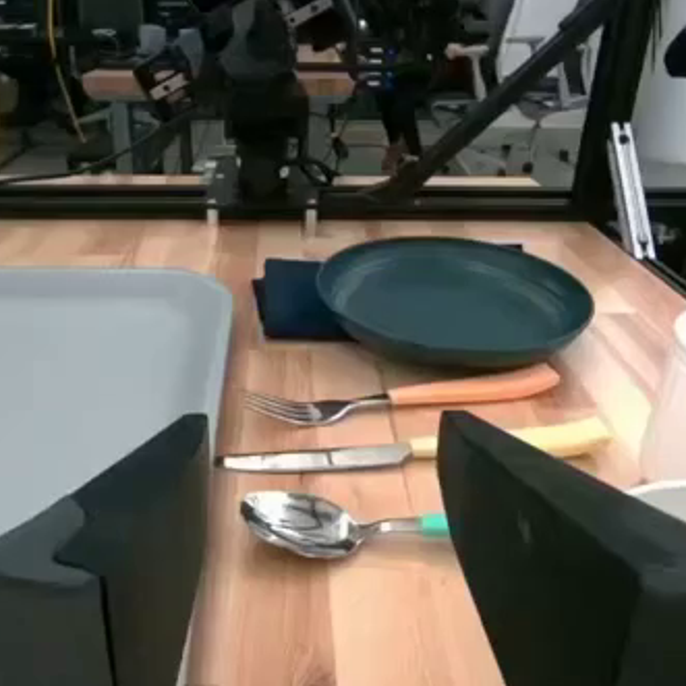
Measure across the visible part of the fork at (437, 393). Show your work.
Physical size ≈ 19.2 cm
Edge pixels: (256, 411), (557, 382)
Size in pixels = √((557 - 256)² + (411 - 382)²) = 302 px
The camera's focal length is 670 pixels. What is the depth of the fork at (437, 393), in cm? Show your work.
Distance from the camera = focal length × physical size / size in pixels = 670 × 19.2 / 302 = 42.6 cm
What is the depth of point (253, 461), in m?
0.368
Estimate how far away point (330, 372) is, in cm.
45.6
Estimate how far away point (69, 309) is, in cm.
53.2
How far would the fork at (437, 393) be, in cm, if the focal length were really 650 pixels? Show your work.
Distance from the camera = focal length × physical size / size in pixels = 650 × 19.2 / 302 = 41.3 cm
